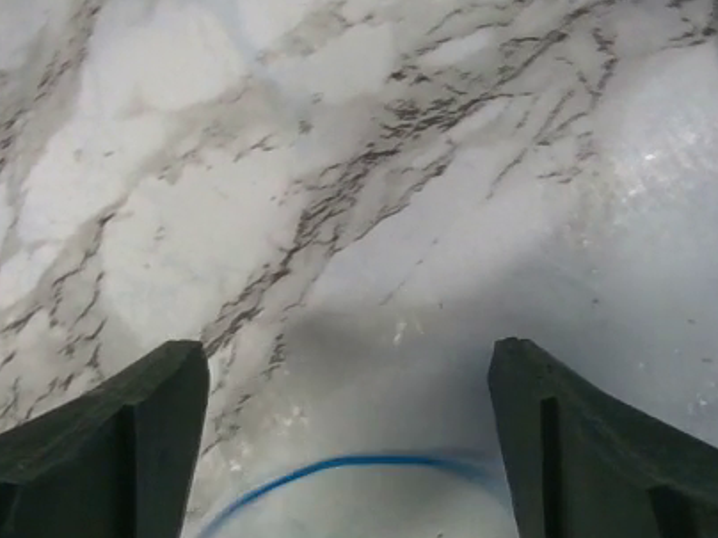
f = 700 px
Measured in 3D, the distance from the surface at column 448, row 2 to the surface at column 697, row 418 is 0.112 m.
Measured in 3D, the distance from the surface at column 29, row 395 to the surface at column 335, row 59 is 0.129 m.
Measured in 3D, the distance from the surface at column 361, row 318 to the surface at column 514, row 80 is 0.068 m.
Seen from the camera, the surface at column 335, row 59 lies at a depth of 0.178 m.
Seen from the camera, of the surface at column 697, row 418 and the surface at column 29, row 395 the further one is the surface at column 29, row 395.
